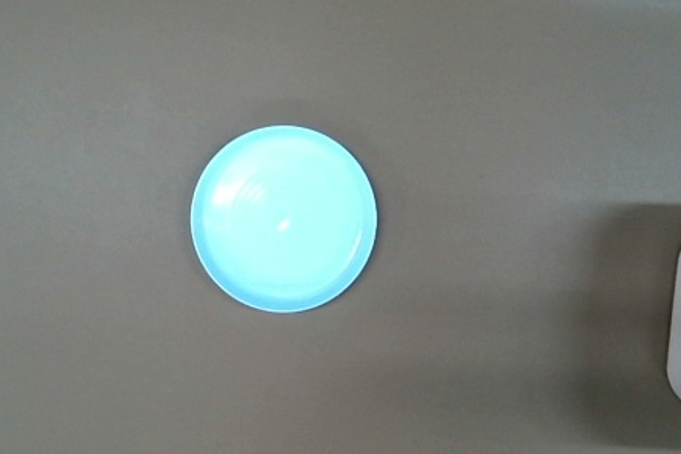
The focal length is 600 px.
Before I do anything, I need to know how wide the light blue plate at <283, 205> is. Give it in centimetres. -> 18.5 cm.
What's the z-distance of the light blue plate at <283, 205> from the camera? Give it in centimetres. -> 61.1 cm.
